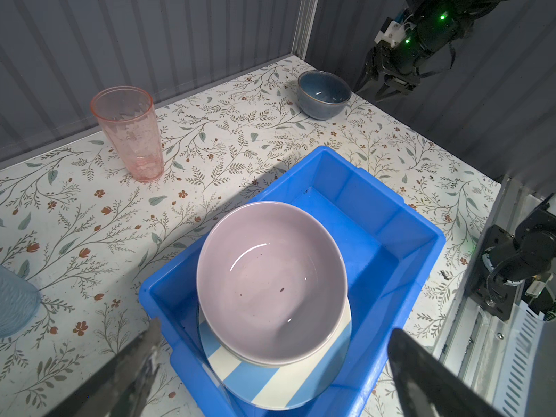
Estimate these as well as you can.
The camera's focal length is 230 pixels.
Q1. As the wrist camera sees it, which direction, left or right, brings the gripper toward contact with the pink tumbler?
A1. Left

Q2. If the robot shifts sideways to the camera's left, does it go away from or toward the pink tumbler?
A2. Toward

